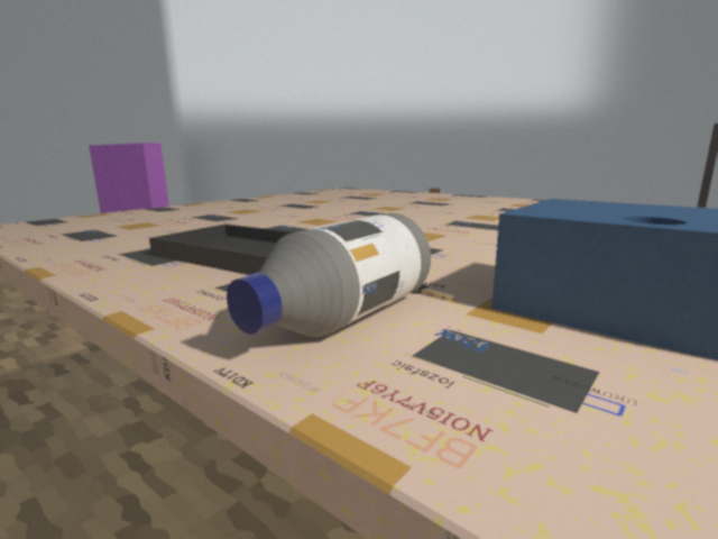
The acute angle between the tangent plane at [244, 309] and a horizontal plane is 90°.
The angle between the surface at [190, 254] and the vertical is 0°.
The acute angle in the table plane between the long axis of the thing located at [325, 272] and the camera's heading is 38°.
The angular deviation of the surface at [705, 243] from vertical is 0°.
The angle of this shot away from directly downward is 74°.
